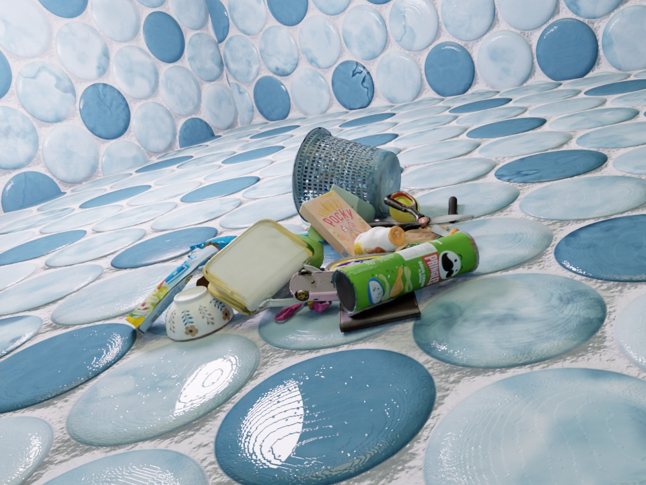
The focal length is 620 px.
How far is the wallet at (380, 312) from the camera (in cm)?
95.0
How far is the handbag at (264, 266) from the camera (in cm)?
104.1
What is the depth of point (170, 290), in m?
1.081
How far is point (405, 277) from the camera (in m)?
0.932
